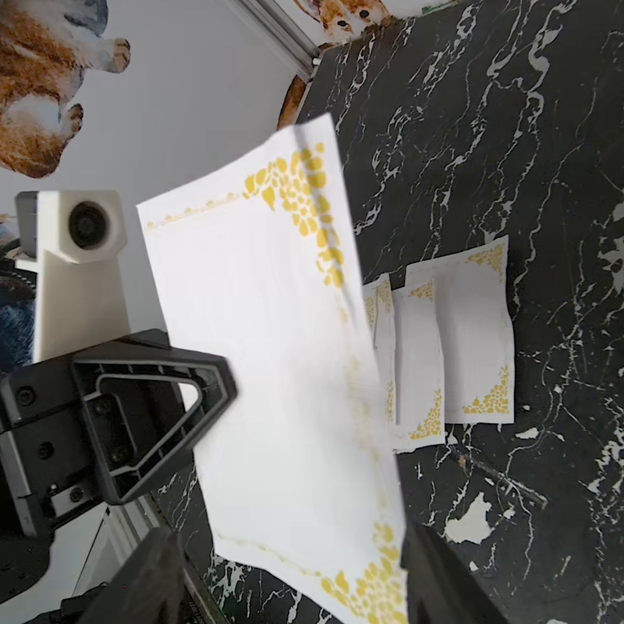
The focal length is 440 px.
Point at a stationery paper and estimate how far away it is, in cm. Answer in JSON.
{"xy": [248, 235], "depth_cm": 14.0}
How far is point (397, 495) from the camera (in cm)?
11.7
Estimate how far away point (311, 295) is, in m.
0.13
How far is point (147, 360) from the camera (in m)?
0.17
